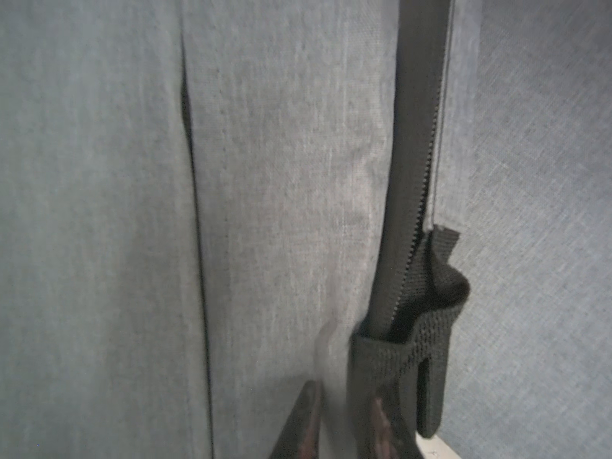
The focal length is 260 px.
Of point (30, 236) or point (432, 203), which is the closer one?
point (432, 203)

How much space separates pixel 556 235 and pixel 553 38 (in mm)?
87

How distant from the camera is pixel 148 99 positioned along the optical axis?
10.3 cm

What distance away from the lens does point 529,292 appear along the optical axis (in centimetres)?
11.0

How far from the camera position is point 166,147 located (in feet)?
0.34

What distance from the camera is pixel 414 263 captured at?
0.10 meters

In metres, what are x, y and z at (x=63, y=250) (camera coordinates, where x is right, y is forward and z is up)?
(-0.094, 0.111, -0.008)

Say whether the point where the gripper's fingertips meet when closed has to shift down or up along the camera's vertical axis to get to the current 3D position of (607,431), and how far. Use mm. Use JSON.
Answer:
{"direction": "down", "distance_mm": 33}

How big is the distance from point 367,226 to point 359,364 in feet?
0.16

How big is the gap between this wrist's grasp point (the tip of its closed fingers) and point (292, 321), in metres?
0.03

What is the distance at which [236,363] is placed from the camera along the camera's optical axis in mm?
107

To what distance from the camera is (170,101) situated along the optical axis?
101mm

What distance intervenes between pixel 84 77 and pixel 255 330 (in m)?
0.11

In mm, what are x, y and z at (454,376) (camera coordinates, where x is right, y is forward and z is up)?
(73, 118, -68)

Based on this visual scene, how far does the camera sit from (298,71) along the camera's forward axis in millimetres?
92

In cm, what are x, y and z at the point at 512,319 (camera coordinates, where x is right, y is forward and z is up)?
(9.9, 11.2, -4.0)

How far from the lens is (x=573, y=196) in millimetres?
106

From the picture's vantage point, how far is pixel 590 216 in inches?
4.10

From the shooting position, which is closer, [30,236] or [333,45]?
[333,45]

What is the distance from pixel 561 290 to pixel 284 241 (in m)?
0.13

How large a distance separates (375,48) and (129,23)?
8.7cm

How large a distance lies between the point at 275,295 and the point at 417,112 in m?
0.08

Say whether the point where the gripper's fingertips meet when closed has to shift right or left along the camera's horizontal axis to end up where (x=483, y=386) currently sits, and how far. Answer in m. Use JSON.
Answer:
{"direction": "right", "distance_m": 0.076}

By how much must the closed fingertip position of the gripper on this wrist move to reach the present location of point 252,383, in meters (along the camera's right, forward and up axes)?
(-0.032, 0.012, -0.005)
